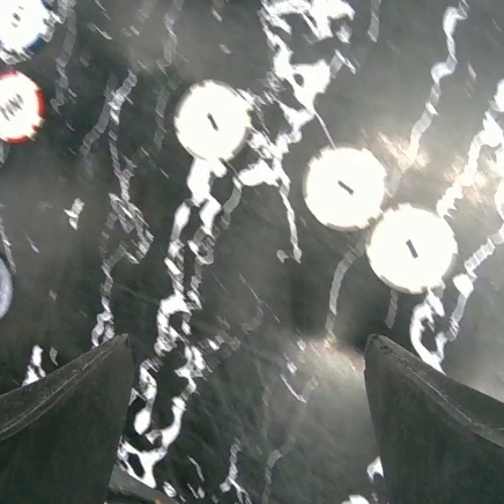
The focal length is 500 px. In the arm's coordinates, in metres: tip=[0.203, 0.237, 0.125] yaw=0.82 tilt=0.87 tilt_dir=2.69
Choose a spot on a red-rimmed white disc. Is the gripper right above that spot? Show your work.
Red-rimmed white disc: at (15, 98)
Going straight down, the gripper lands at: (318, 308)
Offset right in the picture: about -0.182 m
Offset up in the picture: about 0.122 m
Picture right, in the arm's axes = (cos(yaw), sin(yaw)) = (cos(0.82), sin(0.82)) = (0.682, 0.731)
Picture up, in the arm's axes = (-sin(yaw), cos(yaw)) = (-0.731, 0.682)
Move = offset right * picture right + offset up * picture up = -0.182 * (0.682, 0.731) + 0.122 * (-0.731, 0.682) = (-0.213, -0.050) m
New position = tip + move = (0.203, 0.237) + (-0.213, -0.050) = (-0.010, 0.187) m
Length of the move = sqrt((-0.213)^2 + (-0.050)^2) = 0.219 m
Lined up (within 0.02 m)? 0.219 >= 0.02, so no
